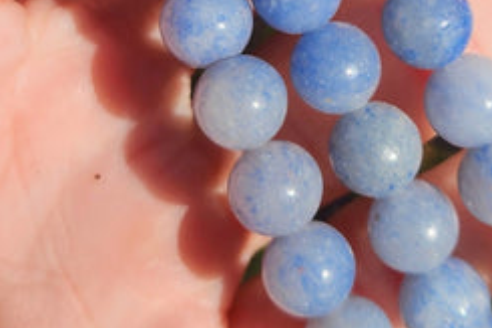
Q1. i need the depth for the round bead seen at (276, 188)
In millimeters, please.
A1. About 166 mm.

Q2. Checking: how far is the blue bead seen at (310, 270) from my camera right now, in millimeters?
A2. 166 mm, roughly.

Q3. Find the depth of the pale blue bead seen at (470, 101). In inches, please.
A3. Its depth is about 6.8 in.

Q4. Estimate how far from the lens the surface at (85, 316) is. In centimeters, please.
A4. Looks like 17.1 cm.

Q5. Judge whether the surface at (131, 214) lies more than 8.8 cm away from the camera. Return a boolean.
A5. True

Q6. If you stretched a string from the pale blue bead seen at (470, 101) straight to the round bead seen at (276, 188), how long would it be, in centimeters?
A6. Roughly 2.4 cm.

